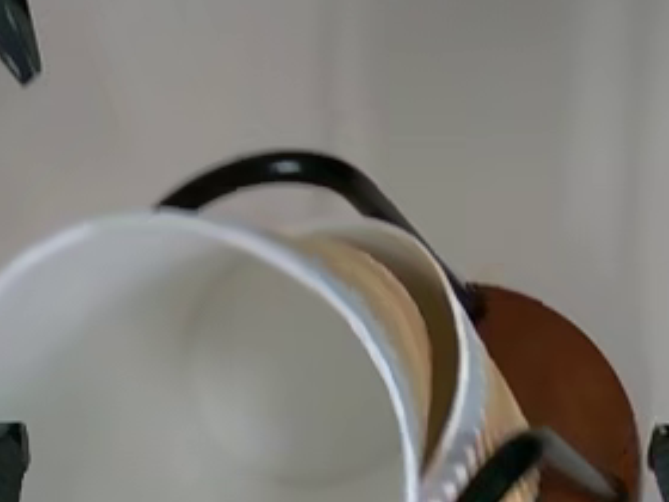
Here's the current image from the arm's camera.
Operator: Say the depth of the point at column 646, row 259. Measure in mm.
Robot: 250
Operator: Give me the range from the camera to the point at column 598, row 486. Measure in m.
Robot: 0.224
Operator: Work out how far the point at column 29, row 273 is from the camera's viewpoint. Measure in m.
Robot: 0.147
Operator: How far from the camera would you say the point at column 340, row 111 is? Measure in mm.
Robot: 290
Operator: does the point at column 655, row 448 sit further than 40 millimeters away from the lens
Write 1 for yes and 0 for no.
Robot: 1
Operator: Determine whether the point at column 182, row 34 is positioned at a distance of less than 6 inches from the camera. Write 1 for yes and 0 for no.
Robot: 0
